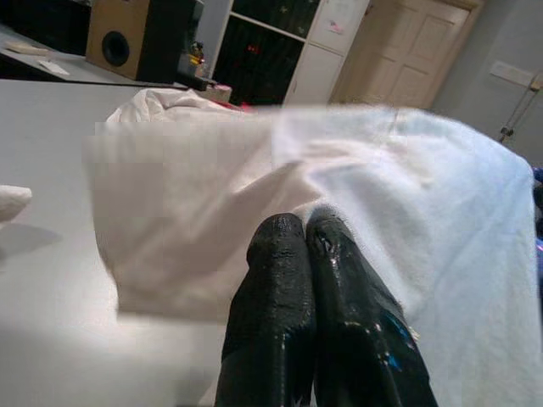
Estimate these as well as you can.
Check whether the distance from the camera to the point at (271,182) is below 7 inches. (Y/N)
Y

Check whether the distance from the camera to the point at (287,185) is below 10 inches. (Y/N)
Y

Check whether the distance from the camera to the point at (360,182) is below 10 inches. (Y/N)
Y

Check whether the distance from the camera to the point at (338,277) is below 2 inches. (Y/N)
N

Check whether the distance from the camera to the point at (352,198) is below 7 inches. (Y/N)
Y

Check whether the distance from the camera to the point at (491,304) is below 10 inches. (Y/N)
Y

